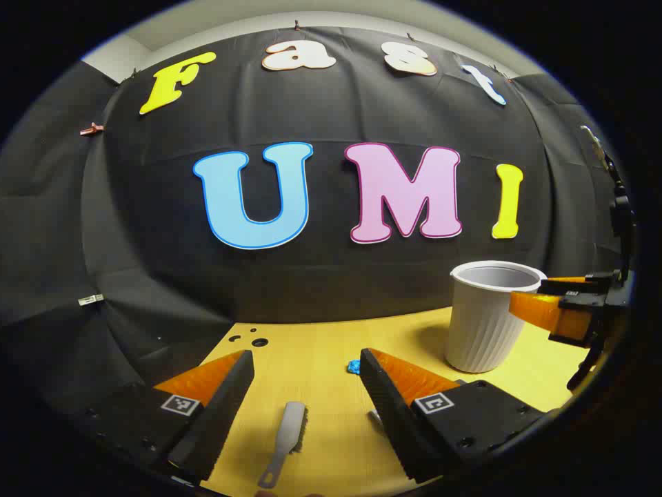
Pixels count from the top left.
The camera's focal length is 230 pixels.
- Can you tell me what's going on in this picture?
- A fisheye view shows gripper fingers with orange parts over a yellow table holding a brush and a pale bin, with colourful letters on a black cloth behind.
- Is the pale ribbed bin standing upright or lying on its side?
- Standing upright
- What distance separates the yellow desktop at <319, 346> from the camera? Tell me briefly.
- It's about 0.603m away.
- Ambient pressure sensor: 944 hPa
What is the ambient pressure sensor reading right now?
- 944 hPa
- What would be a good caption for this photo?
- A gripper's view of a yellow table beneath colourful "Fast UMI" letters.
